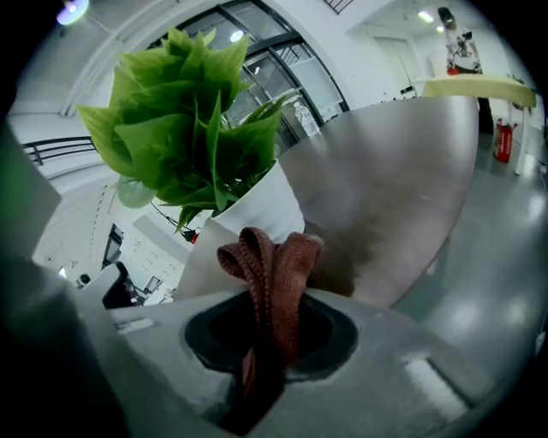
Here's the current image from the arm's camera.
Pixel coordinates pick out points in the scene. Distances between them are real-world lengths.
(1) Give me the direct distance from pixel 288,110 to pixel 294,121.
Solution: 24 cm
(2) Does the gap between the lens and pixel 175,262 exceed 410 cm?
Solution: no
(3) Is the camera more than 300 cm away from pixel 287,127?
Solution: no
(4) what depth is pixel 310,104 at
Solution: 209 cm
